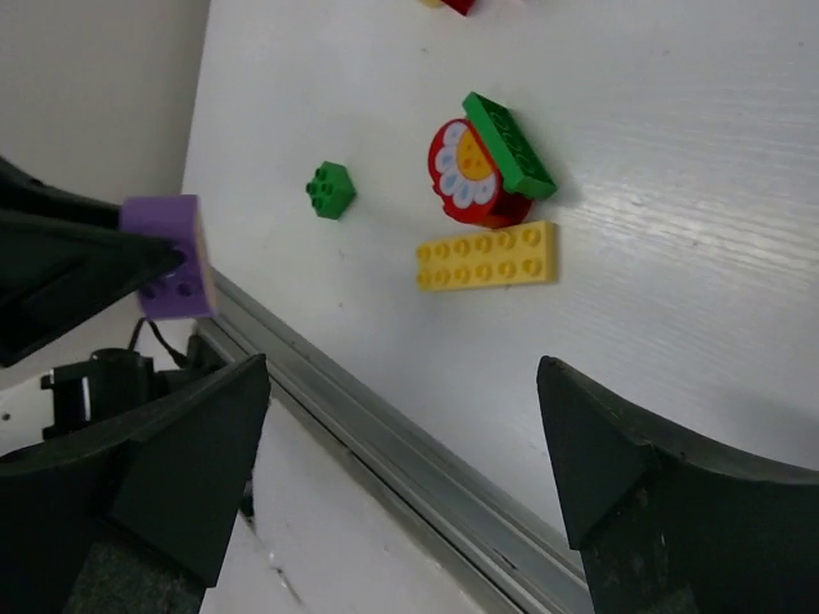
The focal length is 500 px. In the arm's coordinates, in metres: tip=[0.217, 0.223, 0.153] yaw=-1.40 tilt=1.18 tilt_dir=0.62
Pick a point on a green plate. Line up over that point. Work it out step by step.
Green plate: at (508, 145)
Where the gripper would land: (613, 363)
Offset right in the image ≈ -0.038 m
Offset up in the image ≈ 0.111 m
Image right, in the arm's axes = (cos(yaw), sin(yaw)) = (cos(-1.40), sin(-1.40)) = (0.170, -0.985)
Image up, in the arm's axes = (-sin(yaw), cos(yaw)) = (0.985, 0.170)
Move = offset right × image right + offset up × image up = -0.038 × (0.170, -0.985) + 0.111 × (0.985, 0.170) = (0.103, 0.056) m
New position = tip + move = (0.217, 0.223) + (0.103, 0.056) = (0.320, 0.279) m
Distance to move = √(0.103² + 0.056²) = 0.117 m
Already lined up (within 0.02 m)? 0.117 ≥ 0.02, so no
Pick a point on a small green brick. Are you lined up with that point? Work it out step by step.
Small green brick: at (332, 189)
Where the gripper would land: (613, 363)
Offset right in the image ≈ -0.204 m
Offset up in the image ≈ 0.130 m
Image right, in the arm's axes = (cos(yaw), sin(yaw)) = (cos(-1.40), sin(-1.40)) = (0.170, -0.985)
Image up, in the arm's axes = (-sin(yaw), cos(yaw)) = (0.985, 0.170)
Move = offset right × image right + offset up × image up = -0.204 × (0.170, -0.985) + 0.130 × (0.985, 0.170) = (0.093, 0.223) m
New position = tip + move = (0.217, 0.223) + (0.093, 0.223) = (0.310, 0.446) m
Distance to move = √(0.093² + 0.223²) = 0.242 m
Lined up (within 0.02 m)? 0.242 ≥ 0.02, so no
